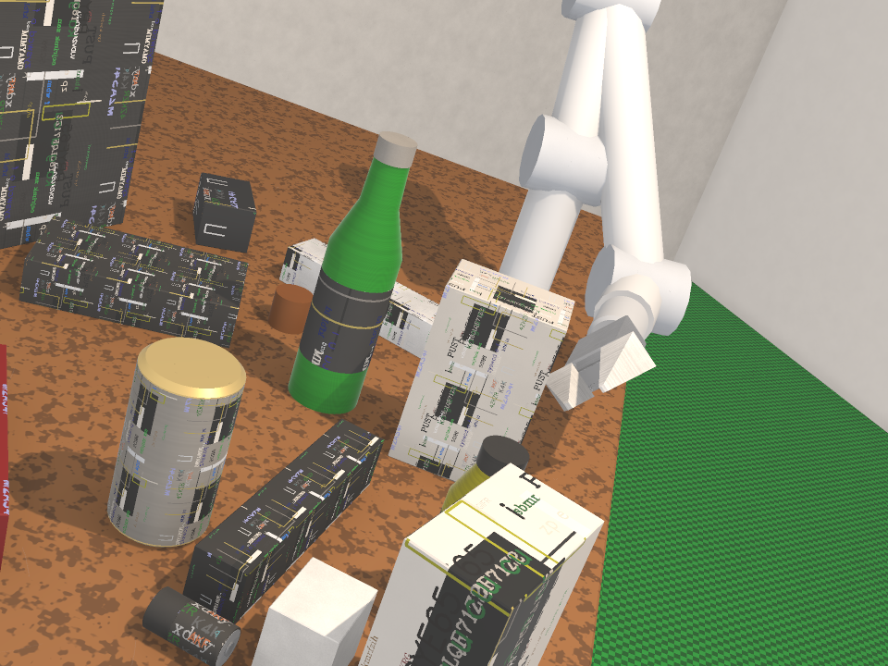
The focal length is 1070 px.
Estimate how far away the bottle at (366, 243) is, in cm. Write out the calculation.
Physical size ≈ 23.5 cm
Endpoints: (315, 409), (401, 134)
Apparent size = sqrt((401 - 315)^2 + (409 - 134)^2) = 288 px
Depth = focal length * physical size / apparent size = 1070 * 23.5 / 288 = 87.3 cm
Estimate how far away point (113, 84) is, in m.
0.974
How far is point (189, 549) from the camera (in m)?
0.689
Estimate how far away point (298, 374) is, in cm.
87.8
